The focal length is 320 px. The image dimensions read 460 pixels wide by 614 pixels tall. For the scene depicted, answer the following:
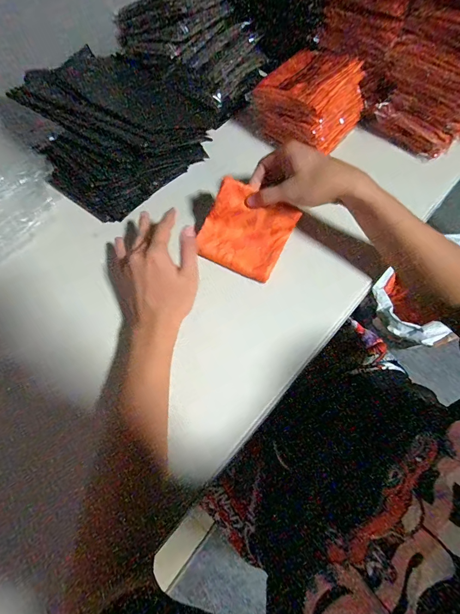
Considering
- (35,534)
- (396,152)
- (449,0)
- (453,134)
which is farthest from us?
(396,152)

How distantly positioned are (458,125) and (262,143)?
11.69 inches

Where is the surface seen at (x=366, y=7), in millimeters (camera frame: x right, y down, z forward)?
(195, -426, 463)

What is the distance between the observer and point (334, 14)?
1.616ft

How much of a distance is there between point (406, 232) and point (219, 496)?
18.65 inches

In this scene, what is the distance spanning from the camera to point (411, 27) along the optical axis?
44.4 cm

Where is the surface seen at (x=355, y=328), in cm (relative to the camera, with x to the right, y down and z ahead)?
(25.1, 4.3, 65.3)

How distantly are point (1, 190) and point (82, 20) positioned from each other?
13.56 inches

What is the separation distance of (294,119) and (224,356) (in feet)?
1.239

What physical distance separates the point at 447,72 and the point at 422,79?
32 millimetres

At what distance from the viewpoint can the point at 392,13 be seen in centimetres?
44.7

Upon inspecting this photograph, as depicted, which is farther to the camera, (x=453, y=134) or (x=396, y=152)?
(x=396, y=152)

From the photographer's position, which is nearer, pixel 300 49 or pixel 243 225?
pixel 243 225

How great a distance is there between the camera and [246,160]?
59.0cm

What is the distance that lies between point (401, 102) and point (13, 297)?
25.80 inches

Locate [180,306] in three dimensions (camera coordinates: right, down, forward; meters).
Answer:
(-0.059, -0.001, 0.386)

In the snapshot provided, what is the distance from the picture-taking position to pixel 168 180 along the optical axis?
501 mm

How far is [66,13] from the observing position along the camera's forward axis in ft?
1.742

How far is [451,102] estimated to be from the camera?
1.548 ft

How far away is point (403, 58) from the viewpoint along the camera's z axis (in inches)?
18.51

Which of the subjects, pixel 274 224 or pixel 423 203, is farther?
pixel 423 203

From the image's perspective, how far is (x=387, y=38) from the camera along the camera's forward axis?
46.8 cm

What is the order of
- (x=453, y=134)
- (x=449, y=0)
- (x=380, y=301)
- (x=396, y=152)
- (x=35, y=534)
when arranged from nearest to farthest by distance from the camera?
(x=35, y=534)
(x=449, y=0)
(x=453, y=134)
(x=396, y=152)
(x=380, y=301)
